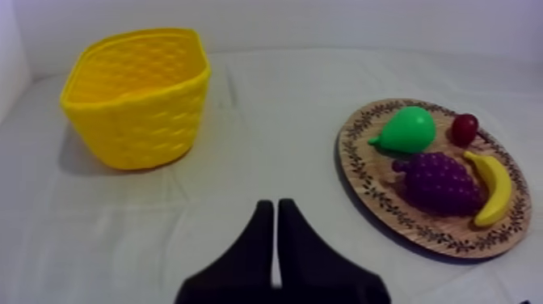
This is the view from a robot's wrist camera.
What's the range from the camera to point [360, 223]?
~34.4 cm.
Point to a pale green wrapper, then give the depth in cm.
There isn't a pale green wrapper in this view.
10 cm — is point [390, 218] closer than that to the camera? True or false?
False.
Estimate the camera's range to the pear.
~40.5 cm.
